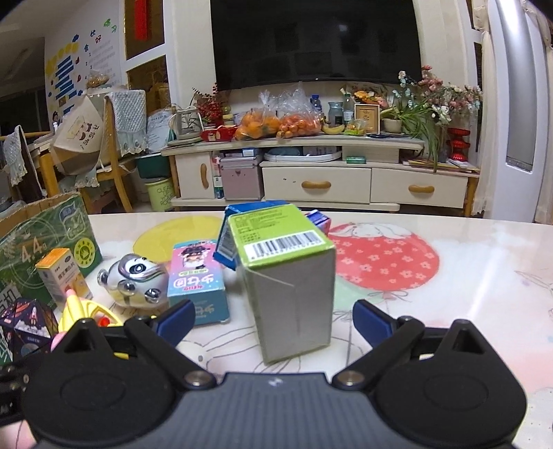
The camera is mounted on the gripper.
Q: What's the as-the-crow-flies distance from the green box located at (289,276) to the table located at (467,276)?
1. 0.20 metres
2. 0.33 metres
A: 1
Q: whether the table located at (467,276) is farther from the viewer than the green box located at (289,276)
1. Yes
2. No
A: 1
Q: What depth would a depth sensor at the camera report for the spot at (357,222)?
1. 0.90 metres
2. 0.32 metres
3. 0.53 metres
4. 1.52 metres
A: 2
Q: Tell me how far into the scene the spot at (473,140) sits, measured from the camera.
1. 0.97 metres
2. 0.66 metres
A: 1
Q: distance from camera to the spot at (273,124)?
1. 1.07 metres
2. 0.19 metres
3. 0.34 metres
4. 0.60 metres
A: 1
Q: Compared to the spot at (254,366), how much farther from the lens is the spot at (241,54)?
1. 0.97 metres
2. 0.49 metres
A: 1
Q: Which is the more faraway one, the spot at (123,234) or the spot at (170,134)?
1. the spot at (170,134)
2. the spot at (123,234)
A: 1
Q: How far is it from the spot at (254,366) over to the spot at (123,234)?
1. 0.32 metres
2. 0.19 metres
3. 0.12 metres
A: 1
